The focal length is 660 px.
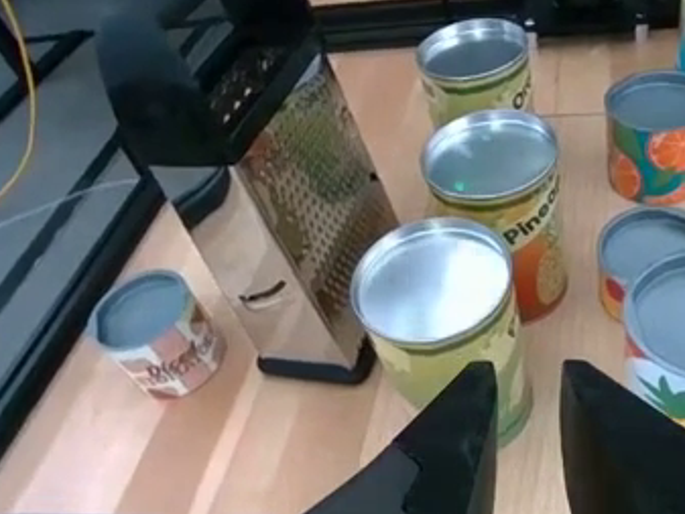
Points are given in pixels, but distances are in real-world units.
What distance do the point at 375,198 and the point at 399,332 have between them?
192 millimetres

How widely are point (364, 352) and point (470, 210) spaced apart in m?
0.157

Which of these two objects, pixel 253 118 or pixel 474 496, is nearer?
pixel 474 496

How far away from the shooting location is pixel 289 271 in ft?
1.192

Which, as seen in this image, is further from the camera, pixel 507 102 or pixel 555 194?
pixel 507 102

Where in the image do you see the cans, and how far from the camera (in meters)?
(440,313), 0.259 meters

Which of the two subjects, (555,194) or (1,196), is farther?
(1,196)

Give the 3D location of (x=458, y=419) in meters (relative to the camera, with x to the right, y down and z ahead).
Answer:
(0.014, 0.020, 0.080)

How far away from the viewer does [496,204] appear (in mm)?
295

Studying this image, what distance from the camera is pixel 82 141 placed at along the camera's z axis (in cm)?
256.9

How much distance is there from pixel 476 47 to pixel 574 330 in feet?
0.582

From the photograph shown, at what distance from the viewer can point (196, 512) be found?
0.392 m

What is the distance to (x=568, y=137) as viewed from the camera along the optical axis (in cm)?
46.3

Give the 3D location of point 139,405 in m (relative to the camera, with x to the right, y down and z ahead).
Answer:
(-0.131, 0.098, 0.462)

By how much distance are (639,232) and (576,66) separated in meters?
0.306

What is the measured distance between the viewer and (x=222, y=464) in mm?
410

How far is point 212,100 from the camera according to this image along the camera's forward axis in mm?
313

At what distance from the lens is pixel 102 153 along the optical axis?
2.465 m
